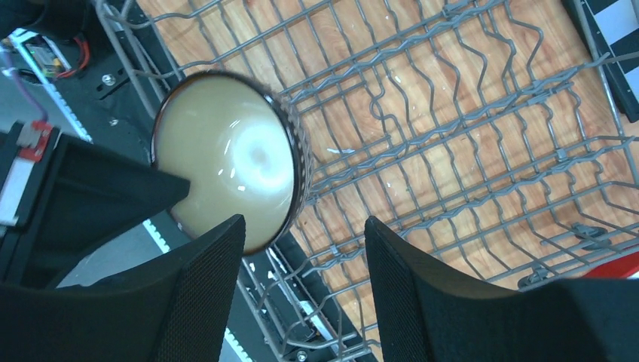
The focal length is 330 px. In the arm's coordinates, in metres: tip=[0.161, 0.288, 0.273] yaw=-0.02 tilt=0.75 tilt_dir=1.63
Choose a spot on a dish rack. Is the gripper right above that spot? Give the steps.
Dish rack: at (542, 207)
Going straight down, the gripper lands at: (326, 170)
Error right in the picture ~ 0.260 m
Error up in the picture ~ -0.043 m
Picture right, in the arm's axes = (cos(yaw), sin(yaw)) = (cos(-0.02), sin(-0.02)) = (1.000, -0.020)
Picture up, in the arm's axes = (-sin(yaw), cos(yaw)) = (0.020, 1.000)
Move = error right * picture right + error up * picture up = 0.260 * (1.000, -0.020) + (-0.043) * (0.020, 1.000) = (0.259, -0.048) m
New position = tip + move = (0.161, 0.288) + (0.259, -0.048) = (0.420, 0.240) m
Length of the move = sqrt(0.259**2 + (-0.048)**2) = 0.263 m
Lined up (within 0.02 m)? 0.263 >= 0.02, so no
